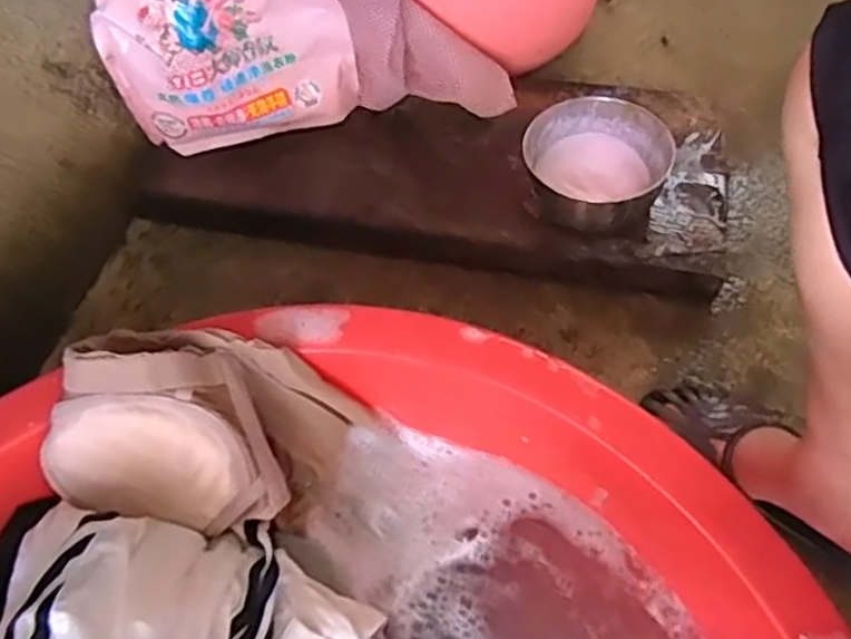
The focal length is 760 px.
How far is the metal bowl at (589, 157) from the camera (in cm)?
73.7
